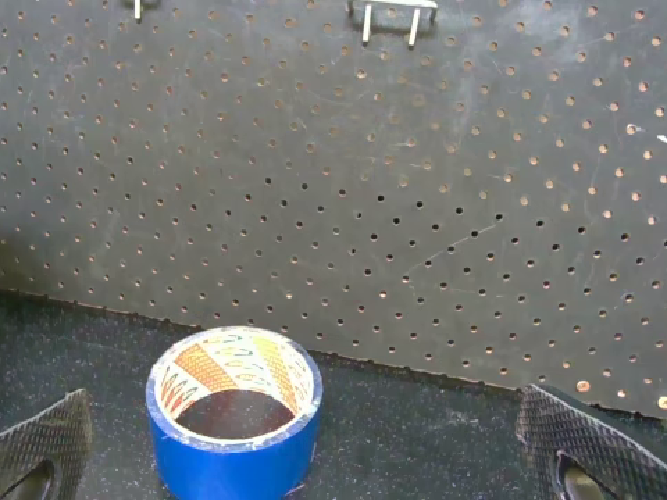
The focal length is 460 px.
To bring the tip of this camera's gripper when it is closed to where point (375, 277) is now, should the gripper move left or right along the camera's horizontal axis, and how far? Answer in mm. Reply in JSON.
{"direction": "right", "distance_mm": 35}

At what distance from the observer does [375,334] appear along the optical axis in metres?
0.33

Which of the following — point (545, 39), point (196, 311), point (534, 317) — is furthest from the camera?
point (196, 311)

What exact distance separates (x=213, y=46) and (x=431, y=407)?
11.16 inches

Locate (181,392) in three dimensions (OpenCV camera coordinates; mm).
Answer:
(-88, 82, 256)

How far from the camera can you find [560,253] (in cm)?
31.0

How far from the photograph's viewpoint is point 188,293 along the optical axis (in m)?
0.34

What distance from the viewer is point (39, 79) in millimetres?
319

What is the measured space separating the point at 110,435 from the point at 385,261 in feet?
0.67

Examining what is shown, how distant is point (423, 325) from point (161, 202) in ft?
0.69

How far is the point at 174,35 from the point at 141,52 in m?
0.03

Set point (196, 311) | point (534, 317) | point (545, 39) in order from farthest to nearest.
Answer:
point (196, 311) > point (534, 317) > point (545, 39)

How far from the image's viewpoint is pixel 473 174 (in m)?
0.31

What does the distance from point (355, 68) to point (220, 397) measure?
230mm

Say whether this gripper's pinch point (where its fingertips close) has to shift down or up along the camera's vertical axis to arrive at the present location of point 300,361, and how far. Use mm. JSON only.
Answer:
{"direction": "down", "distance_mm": 30}

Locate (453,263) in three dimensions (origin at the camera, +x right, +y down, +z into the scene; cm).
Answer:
(8.2, 0.9, 31.8)

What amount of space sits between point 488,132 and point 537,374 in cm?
17.1

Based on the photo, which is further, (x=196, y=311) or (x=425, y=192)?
(x=196, y=311)

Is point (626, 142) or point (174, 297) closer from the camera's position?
point (626, 142)

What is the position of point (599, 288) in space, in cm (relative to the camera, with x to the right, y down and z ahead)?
(17.6, 2.6, 31.2)

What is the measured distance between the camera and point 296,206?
32.1cm

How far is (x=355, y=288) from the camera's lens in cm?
32.8

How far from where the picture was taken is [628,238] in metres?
0.30

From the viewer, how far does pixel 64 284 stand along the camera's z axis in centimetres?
35.2

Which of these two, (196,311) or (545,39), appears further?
(196,311)

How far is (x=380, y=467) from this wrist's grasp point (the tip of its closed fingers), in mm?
189

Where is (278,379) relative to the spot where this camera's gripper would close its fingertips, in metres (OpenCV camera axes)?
(-0.028, 0.047, 0.175)
